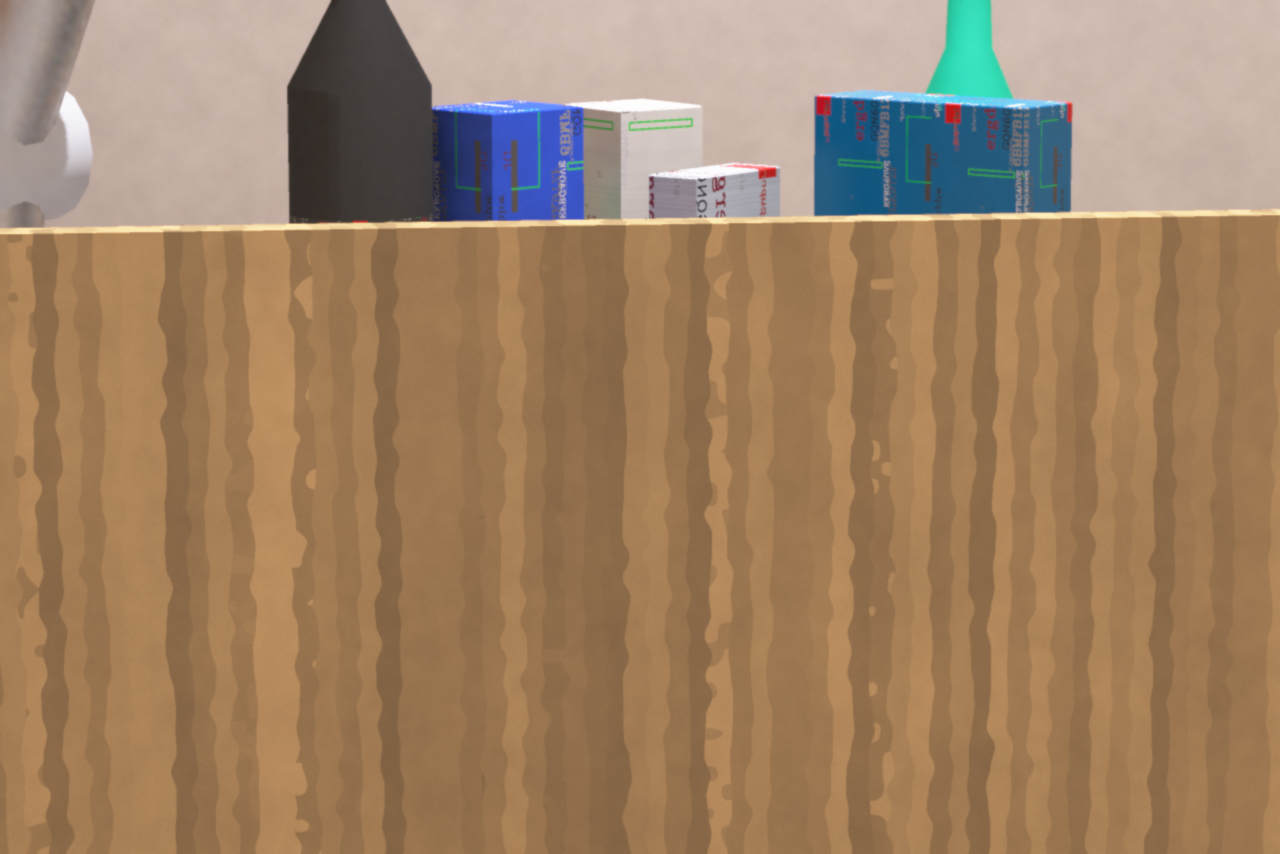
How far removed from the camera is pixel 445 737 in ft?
5.139

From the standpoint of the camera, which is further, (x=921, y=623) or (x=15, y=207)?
(x=15, y=207)

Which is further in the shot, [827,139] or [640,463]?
[827,139]

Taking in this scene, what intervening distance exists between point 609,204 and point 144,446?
42.35 inches

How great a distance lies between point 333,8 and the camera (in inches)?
92.25

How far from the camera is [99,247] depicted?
1.519 m

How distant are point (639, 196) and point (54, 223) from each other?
2737mm

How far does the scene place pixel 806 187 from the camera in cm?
524.4

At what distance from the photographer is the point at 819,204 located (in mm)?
2476

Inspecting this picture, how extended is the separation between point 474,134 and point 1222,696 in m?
0.884

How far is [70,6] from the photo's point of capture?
236.8 centimetres

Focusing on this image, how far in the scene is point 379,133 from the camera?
91.58 inches

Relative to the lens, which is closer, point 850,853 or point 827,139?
point 850,853

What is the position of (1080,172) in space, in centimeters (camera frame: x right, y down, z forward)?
(59.5, -34.4, 525.9)

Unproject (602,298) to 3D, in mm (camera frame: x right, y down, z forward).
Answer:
(-15, -51, 1545)

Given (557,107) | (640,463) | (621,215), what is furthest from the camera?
(621,215)

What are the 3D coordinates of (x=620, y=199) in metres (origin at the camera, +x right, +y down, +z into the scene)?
(-0.013, -0.150, 2.573)

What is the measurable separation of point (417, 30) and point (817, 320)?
12.066 ft

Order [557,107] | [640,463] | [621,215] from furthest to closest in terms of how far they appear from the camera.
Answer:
[621,215]
[557,107]
[640,463]

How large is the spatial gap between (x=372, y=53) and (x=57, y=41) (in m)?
0.202

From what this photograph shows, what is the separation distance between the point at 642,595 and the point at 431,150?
33.13 inches

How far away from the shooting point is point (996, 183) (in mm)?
2388

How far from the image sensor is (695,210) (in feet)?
8.011
